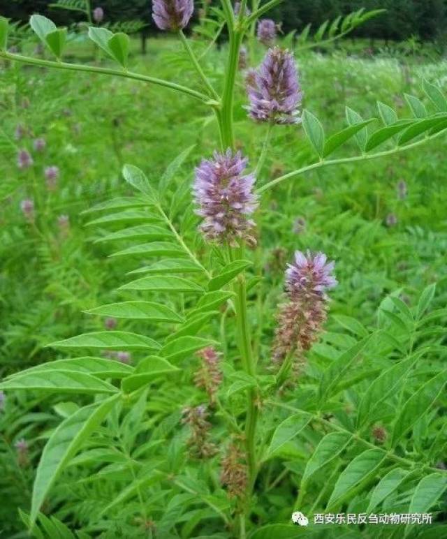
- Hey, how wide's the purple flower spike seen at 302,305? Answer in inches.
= 0.8
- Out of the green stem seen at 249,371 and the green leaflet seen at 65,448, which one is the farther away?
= green stem
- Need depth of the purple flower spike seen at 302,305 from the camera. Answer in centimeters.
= 43.1
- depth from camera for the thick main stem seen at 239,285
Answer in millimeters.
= 441
